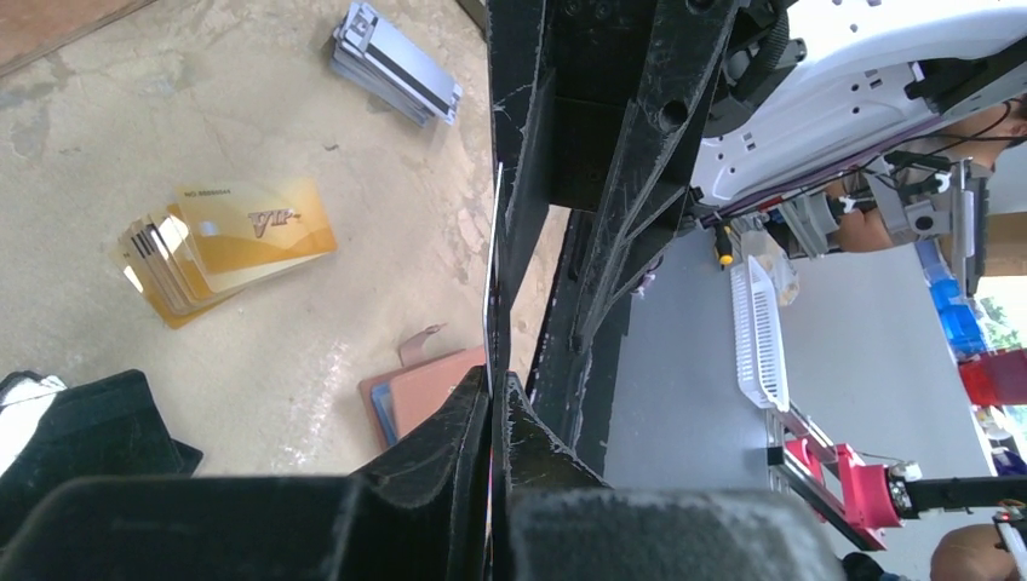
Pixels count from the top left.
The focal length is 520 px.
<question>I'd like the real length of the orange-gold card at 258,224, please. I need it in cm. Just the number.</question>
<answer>8.2</answer>
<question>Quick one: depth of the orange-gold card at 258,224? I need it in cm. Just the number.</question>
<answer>31.3</answer>
